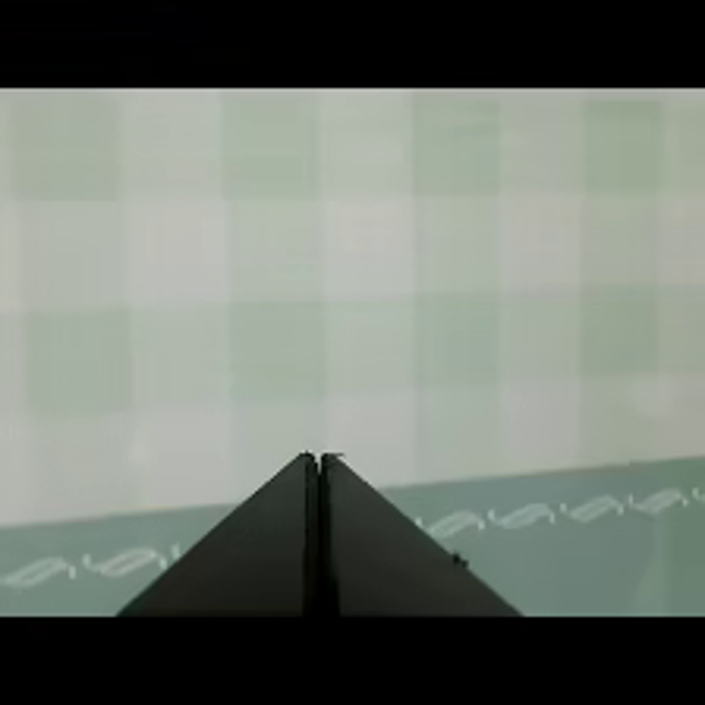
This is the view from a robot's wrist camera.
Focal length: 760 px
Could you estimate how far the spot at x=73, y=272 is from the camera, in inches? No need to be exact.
12 inches

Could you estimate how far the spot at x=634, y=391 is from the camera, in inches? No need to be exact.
14 inches

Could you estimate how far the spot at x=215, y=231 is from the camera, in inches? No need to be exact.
12 inches

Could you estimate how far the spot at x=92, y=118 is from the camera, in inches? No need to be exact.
11 inches

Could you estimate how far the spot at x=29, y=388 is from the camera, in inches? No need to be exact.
12 inches

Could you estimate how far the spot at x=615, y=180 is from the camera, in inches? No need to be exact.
13 inches

